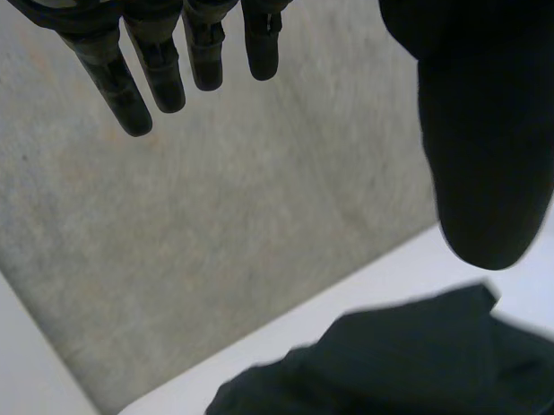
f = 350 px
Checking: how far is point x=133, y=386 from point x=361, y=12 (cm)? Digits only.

83.4

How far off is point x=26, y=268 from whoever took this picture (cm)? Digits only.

58.6

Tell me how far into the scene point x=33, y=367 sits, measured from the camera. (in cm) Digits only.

53.2

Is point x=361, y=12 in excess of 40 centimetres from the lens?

yes

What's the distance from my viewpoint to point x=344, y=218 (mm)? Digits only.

711

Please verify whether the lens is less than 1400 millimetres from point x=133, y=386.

yes

